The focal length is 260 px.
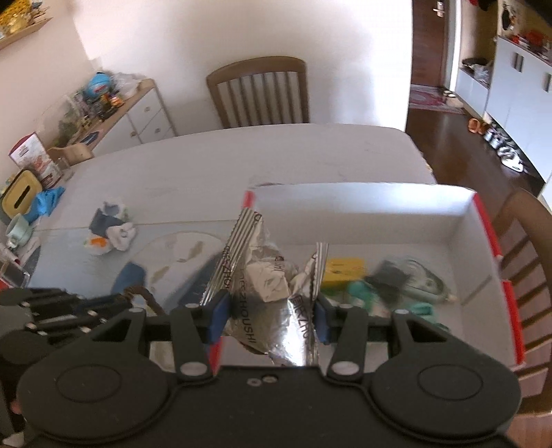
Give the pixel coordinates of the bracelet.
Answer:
(147, 295)

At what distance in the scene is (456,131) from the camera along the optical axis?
1.662m

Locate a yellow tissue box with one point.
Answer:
(21,196)

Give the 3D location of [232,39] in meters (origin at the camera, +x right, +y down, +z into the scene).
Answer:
(-0.174, -0.869, 0.883)

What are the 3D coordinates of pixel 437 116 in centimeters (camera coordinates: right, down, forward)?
(153.8, -110.7, 183.1)

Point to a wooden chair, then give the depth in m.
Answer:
(259, 93), 1.060 m

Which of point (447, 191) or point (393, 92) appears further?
point (393, 92)

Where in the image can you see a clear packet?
(417, 281)

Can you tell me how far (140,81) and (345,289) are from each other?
4.385 ft

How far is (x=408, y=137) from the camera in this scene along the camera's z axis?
47.2cm

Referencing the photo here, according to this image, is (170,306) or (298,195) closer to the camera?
(298,195)

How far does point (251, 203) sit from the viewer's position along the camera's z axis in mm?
282

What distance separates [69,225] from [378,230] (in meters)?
0.681

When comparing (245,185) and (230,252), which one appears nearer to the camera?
(230,252)

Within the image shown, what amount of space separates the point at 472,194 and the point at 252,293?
279mm

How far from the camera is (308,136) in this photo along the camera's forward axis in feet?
1.697

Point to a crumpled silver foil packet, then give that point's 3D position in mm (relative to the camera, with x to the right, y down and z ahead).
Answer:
(266, 286), at (-2, 24, 122)

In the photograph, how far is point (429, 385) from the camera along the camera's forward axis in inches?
1.75

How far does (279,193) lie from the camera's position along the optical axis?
0.934ft

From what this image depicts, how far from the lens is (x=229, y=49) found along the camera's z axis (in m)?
0.927

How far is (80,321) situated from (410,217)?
0.361 m

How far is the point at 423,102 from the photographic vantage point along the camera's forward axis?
1.934m
